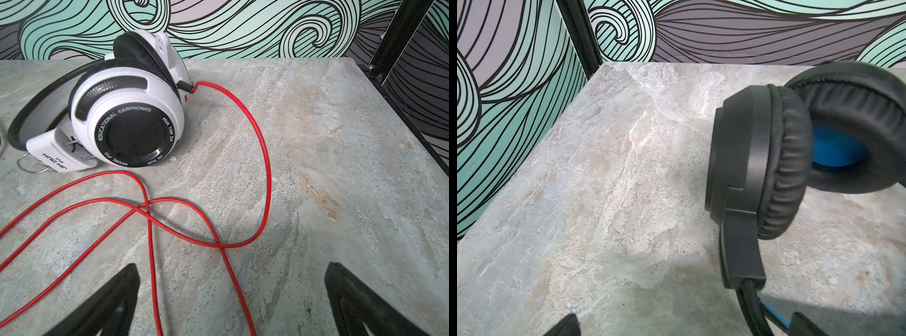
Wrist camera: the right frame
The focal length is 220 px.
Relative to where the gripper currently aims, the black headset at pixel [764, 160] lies 44mm to the right and 53mm up.
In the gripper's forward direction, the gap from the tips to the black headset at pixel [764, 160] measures 48mm.
